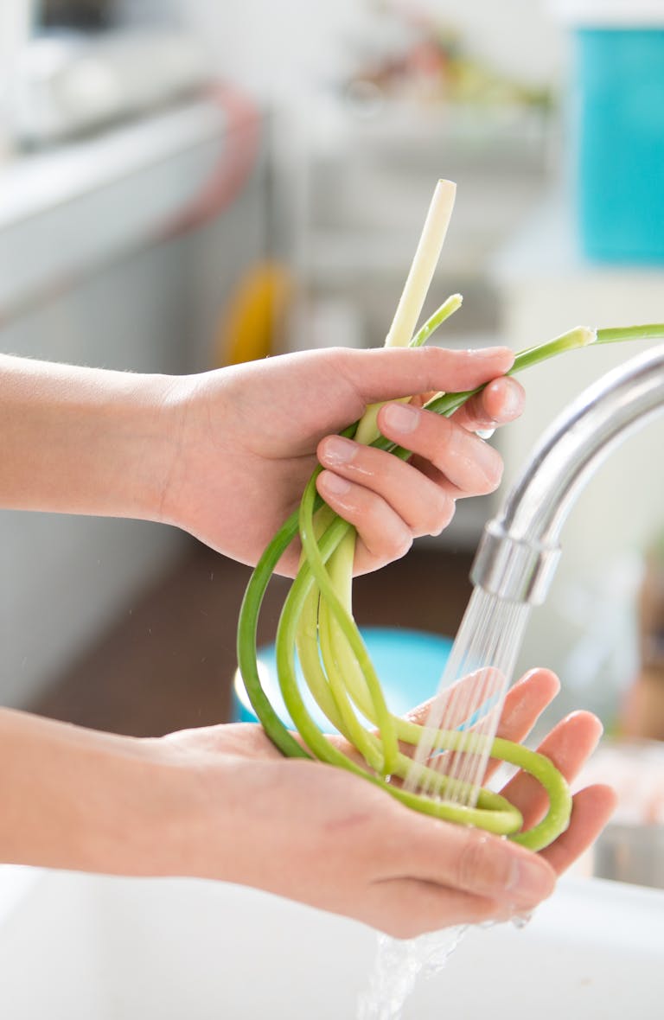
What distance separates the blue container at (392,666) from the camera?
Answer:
The camera is 181.6 centimeters from the blue container at (392,666).
